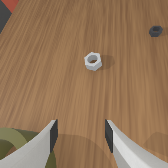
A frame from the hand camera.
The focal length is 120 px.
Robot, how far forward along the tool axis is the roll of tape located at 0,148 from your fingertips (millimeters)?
46 millimeters in the pointing direction.
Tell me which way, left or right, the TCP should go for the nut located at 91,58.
Right.
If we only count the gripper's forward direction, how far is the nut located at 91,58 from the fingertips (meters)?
Roughly 0.094 meters.
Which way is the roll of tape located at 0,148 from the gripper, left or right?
Left, that's it.
